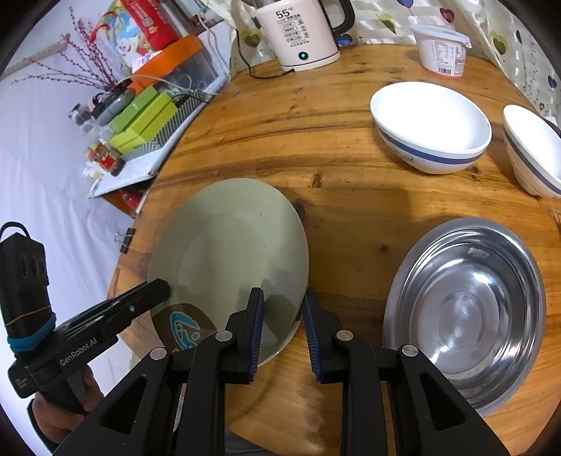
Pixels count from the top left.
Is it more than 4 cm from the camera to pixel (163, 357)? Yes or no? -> yes
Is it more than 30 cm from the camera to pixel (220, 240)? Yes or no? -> no
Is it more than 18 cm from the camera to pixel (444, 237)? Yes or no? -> no
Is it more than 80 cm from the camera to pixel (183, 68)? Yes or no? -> no
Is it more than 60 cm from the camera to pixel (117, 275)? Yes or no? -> no
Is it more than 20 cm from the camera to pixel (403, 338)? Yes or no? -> no
